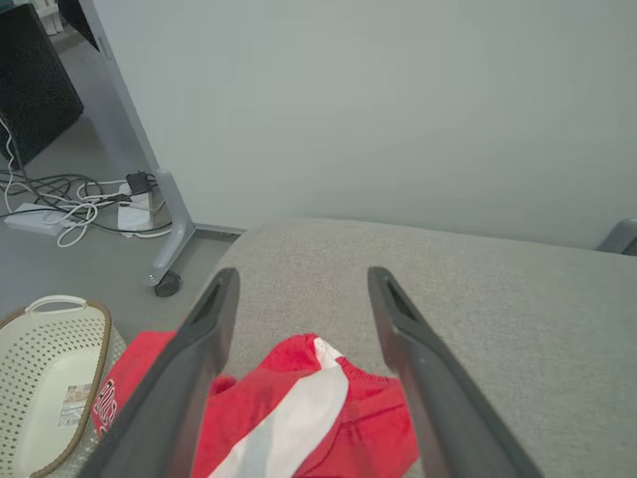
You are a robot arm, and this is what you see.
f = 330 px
How far does the camera sit from the spot at 600,149 (centimeters)? 52.4
Is the distance from the camera to the spot at 52,230 greater than the distance to the spot at 56,316? Reply YES or NO. YES
camera to the spot at 127,304 distance pls
(Unit: centimeters) 77.7
what is distance between the spot at 52,230 and the spot at 127,304
(Unit: centimeters) 42.9
